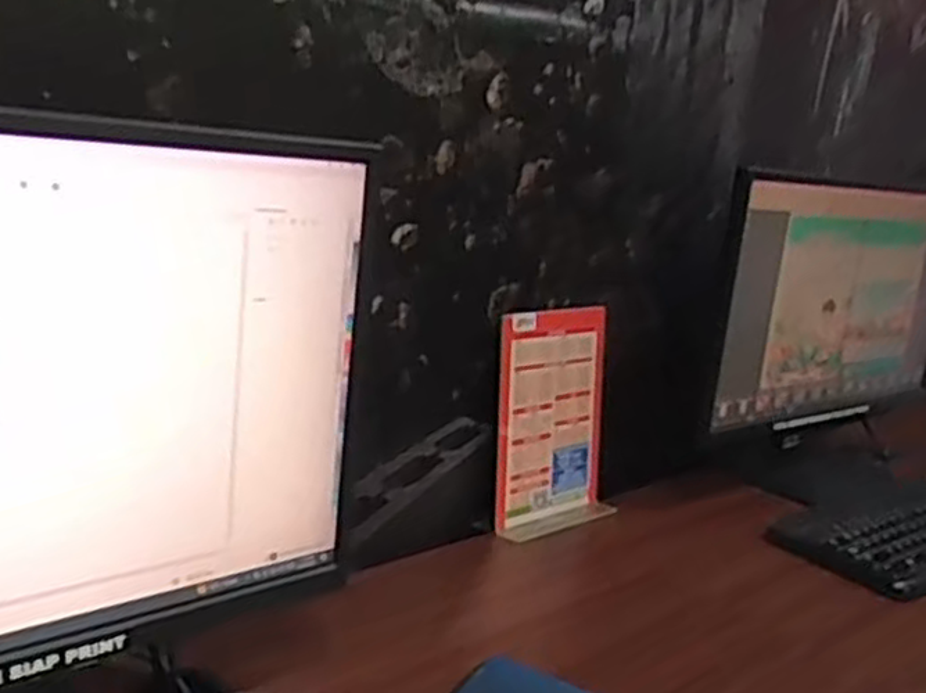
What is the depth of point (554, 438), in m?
0.938
